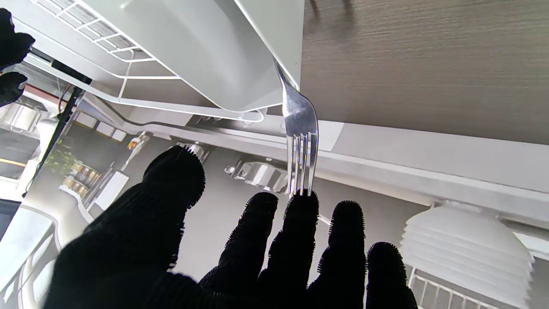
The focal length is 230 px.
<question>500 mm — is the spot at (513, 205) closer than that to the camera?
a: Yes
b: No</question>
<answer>a: Yes</answer>
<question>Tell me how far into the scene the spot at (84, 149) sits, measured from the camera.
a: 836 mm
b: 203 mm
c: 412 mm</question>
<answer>a: 836 mm</answer>
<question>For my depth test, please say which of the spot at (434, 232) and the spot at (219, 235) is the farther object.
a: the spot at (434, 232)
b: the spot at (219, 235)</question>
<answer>b: the spot at (219, 235)</answer>
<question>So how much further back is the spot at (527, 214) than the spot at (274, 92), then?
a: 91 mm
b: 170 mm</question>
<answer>a: 91 mm</answer>
